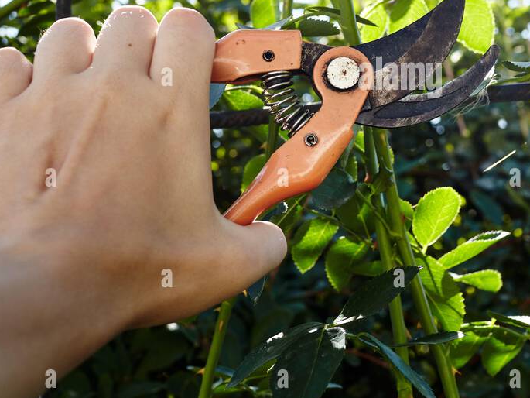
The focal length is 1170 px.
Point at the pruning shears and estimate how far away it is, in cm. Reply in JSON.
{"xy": [340, 94], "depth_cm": 41.5}
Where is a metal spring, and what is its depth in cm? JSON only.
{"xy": [285, 101], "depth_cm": 42.8}
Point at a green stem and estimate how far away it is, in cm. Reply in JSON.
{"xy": [396, 302], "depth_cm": 49.2}
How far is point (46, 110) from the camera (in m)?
0.368
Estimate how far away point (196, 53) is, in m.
0.378
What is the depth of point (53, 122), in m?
0.367
